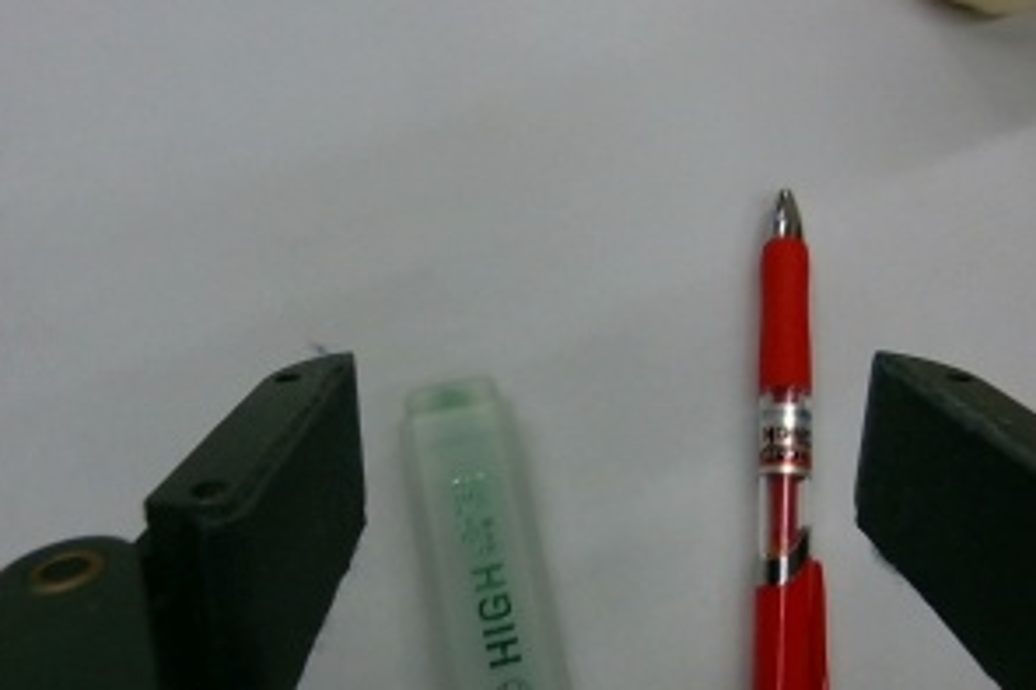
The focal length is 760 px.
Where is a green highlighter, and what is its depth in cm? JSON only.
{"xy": [491, 572], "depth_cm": 15.1}
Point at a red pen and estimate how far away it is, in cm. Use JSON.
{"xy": [782, 488], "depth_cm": 16.4}
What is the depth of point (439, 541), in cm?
15.3
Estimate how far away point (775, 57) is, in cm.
21.7
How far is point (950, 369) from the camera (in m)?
0.092
